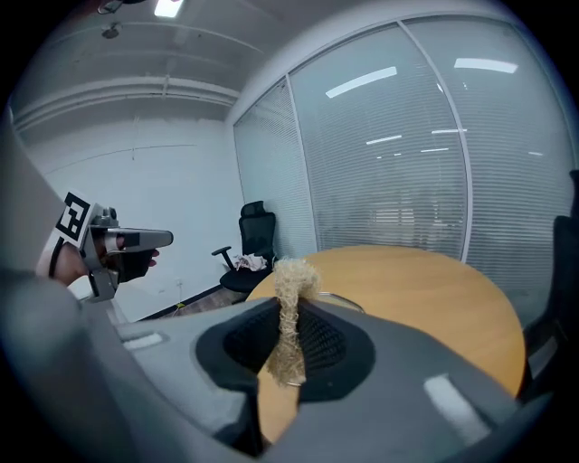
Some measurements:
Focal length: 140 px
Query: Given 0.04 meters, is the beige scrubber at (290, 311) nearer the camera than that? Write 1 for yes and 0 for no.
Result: 0
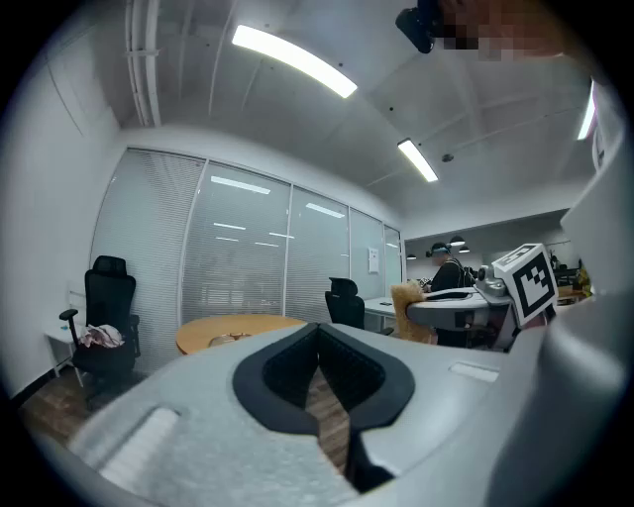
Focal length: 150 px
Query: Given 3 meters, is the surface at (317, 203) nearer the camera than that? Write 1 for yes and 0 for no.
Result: 1
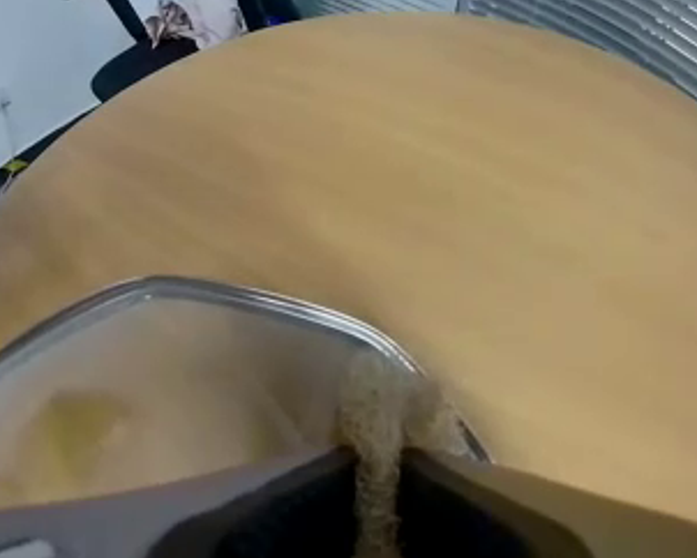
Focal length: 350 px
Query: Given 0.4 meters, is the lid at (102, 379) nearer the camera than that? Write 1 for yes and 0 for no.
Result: 1
